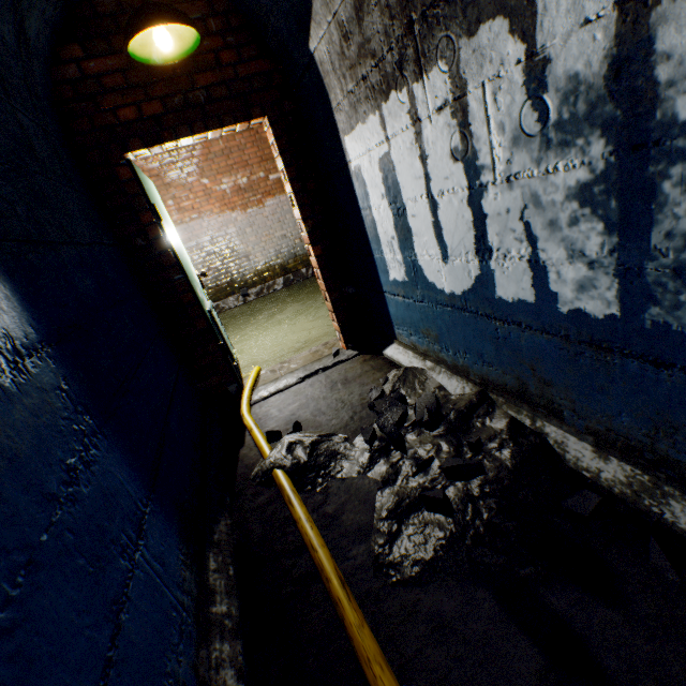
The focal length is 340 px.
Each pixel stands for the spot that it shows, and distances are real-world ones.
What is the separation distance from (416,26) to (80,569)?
2.14m

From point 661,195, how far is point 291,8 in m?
2.37

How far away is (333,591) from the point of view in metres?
1.33

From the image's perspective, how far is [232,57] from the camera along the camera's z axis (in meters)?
2.53

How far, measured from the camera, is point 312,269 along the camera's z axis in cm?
795

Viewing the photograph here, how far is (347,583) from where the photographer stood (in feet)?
4.58

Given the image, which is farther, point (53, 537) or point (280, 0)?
point (280, 0)

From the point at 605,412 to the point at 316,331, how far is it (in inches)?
185

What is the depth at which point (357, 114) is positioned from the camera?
2.07 meters

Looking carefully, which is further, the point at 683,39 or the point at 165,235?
the point at 165,235

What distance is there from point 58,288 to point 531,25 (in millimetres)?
1853

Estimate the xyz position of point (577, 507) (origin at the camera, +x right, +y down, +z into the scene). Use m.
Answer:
(0.91, 0.64, 1.33)

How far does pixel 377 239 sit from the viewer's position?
2.51m

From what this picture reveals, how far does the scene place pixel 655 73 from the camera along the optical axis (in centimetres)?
83

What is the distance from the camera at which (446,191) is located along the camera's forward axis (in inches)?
64.9

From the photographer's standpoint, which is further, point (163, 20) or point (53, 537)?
point (163, 20)

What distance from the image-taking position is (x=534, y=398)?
5.54ft

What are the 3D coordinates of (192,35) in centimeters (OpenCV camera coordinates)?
(-96, -197, 220)

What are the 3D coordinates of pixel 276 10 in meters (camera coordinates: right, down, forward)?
(-0.44, -2.17, 2.23)

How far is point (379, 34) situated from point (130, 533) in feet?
7.49

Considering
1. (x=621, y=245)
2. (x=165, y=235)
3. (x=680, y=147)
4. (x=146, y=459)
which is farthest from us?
(x=165, y=235)

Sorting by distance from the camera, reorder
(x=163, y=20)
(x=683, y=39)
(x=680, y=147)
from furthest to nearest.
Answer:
1. (x=163, y=20)
2. (x=680, y=147)
3. (x=683, y=39)

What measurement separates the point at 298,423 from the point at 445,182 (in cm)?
167
